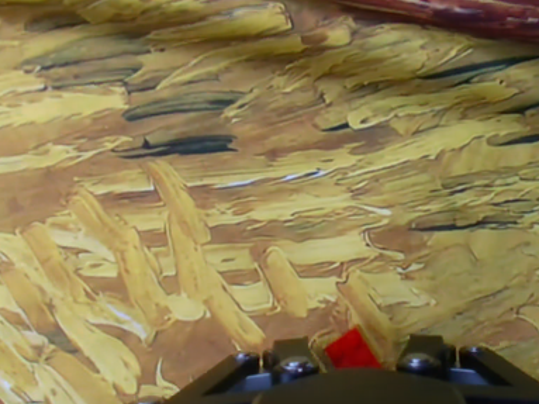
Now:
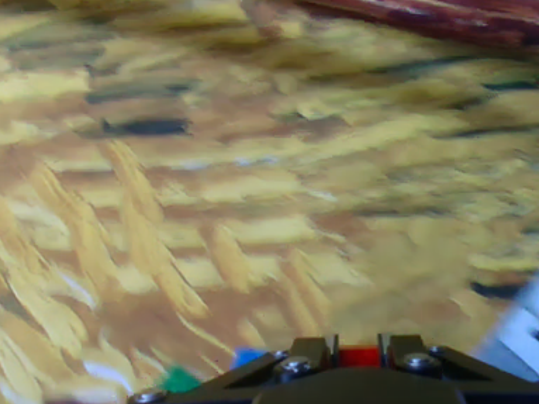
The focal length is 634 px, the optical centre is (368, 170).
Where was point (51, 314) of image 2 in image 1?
[98, 344]
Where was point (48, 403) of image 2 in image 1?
out of view
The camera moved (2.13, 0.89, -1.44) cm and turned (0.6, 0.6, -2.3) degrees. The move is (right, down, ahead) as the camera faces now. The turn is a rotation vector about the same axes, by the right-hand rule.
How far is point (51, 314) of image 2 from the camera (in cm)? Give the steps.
Match in image 1: (98, 344)
Lens distortion: small
Corrected for the turn = (98, 344) rotated by (-0.6, -0.6, 2.3) degrees = (82, 341)
Shift in x = 82 - 51 = 31 px
Pixels from centre = 82 - 368 = -286 px
Depth = (focal length × move right - pixels from centre × move ahead) / shift = (634 × 2.13 - (-286) × (-1.44)) / 31 = (1350.42 - 411.84) / 31 = 938.58 / 31 = 30.3 cm
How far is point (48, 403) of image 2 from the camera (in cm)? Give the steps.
Match in image 1: out of view, so can't triangulate
Depth by eye ≈ 29.9 cm
